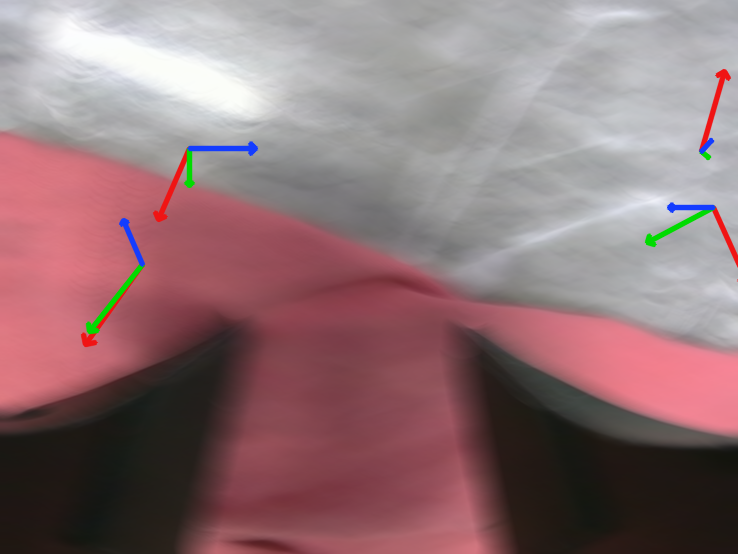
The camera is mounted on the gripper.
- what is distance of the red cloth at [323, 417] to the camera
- Roughly 0.164 meters
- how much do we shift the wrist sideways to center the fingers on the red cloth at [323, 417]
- Left by 0.010 meters
